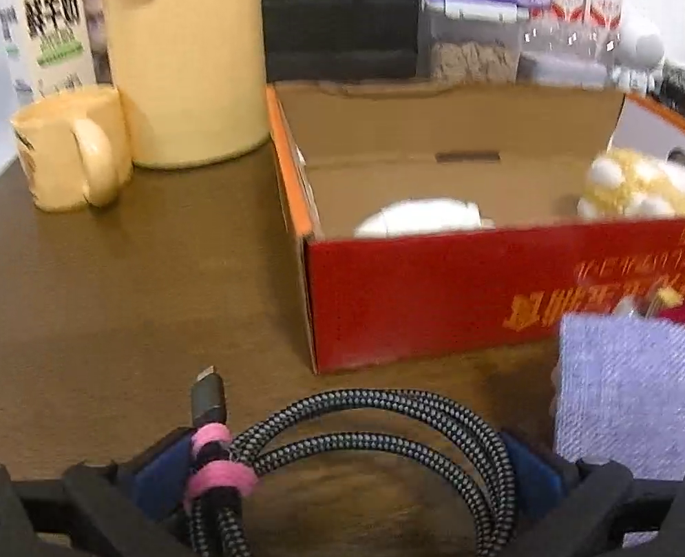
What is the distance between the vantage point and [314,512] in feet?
0.557

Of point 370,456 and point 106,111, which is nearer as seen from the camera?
point 370,456

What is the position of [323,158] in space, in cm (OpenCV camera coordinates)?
(-1.5, -9.5, 39.9)

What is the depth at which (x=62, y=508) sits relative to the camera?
79 mm

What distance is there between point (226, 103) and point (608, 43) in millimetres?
535

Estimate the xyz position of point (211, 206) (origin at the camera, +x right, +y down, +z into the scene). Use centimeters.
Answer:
(-9.4, -5.2, 35.7)

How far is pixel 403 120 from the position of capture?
39.3 centimetres

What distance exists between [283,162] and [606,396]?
171 millimetres

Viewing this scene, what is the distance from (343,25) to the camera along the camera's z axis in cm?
49.9

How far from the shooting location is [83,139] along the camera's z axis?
1.051ft

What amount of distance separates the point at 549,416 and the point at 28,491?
7.60 inches

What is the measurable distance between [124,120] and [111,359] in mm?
243

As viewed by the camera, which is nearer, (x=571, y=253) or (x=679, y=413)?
(x=679, y=413)

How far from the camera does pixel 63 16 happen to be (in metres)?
0.398

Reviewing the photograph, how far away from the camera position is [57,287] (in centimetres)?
28.5

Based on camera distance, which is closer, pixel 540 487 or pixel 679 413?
pixel 540 487

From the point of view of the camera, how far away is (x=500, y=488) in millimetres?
122

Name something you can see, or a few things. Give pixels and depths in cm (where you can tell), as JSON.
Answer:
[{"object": "tall yellow jug", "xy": [183, 26], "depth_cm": 35.1}, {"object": "pink tie", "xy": [217, 478]}, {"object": "yellow mug", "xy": [66, 151], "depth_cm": 33.8}, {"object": "red cardboard box", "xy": [524, 288], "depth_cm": 21.1}, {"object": "coiled braided cable", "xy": [374, 439]}, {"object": "brown table", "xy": [64, 316], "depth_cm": 26.2}]
